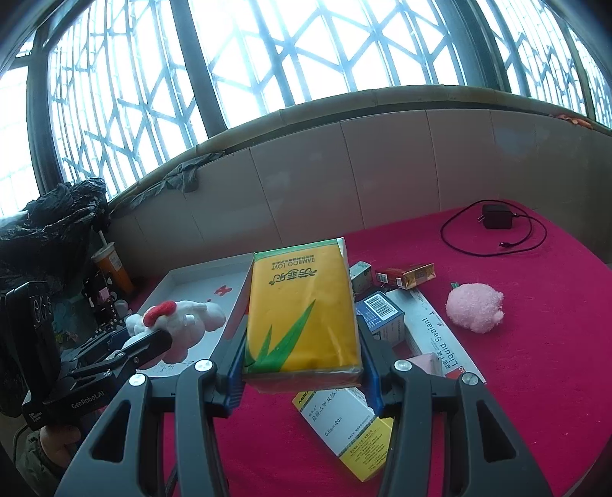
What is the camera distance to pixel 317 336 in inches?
3.54

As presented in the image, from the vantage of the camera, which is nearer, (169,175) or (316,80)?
(169,175)

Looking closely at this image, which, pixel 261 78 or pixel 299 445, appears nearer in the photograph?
pixel 299 445

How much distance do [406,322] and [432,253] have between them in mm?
196

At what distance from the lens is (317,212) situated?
52.3 centimetres

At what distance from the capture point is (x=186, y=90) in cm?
55.5

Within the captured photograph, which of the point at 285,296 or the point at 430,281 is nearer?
the point at 285,296

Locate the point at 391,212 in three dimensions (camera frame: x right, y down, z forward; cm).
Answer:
(20.3, -10.7, 51.0)

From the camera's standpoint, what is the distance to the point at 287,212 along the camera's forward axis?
20.75 inches

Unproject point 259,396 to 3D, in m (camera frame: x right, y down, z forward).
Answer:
(-0.052, 0.165, 0.246)

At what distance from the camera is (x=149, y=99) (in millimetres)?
558

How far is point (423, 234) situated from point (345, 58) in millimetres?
563

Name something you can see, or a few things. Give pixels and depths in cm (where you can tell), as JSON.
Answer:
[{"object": "pink plush ball", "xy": [474, 312], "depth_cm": 20.8}, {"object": "yellow tissue pack", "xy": [301, 310], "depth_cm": 9.9}, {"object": "red table", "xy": [536, 363]}, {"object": "white box", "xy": [199, 278], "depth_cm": 53.9}, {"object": "plush toy", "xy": [179, 325], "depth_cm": 17.9}]

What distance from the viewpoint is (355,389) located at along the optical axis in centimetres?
18.8

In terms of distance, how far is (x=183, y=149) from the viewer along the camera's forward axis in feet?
2.160

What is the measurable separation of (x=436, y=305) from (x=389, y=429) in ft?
0.645

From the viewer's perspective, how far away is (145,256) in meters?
0.610

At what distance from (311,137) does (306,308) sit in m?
0.438
